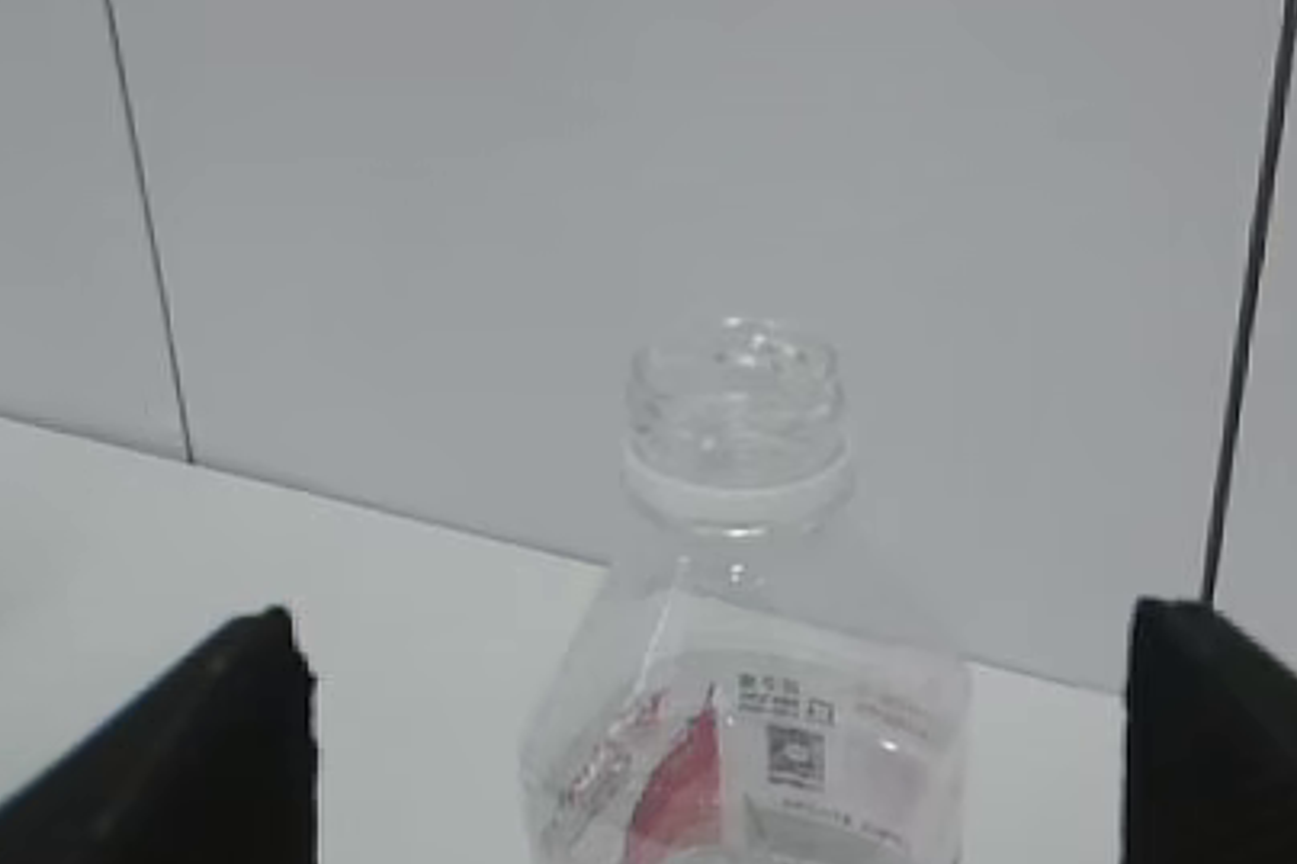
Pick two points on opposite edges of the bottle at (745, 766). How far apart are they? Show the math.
True size ≈ 6.8 cm
Endpoints: (521, 766), (961, 766)
Apparent size = 961 - 521 = 440 px
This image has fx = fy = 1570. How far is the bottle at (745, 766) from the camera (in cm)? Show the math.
Depth = focal length · true size / apparent size = 1570 · 6.8 / 440 = 24.3 cm
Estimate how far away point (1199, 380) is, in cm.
45.2
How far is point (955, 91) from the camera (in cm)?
44.5
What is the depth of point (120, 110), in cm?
58.7
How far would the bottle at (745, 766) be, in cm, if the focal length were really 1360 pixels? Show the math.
Depth = focal length · true size / apparent size = 1360 · 6.8 / 440 = 21.0 cm
